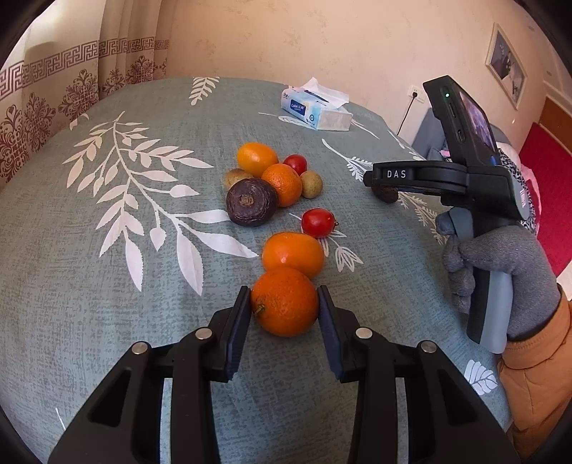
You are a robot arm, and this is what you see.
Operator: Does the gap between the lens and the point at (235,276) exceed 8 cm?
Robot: yes
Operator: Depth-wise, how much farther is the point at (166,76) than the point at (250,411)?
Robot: approx. 68.6 cm
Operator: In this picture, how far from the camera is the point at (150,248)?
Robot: approx. 14.2 cm
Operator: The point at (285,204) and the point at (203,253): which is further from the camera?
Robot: the point at (285,204)
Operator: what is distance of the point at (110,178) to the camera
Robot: approx. 17.6 cm
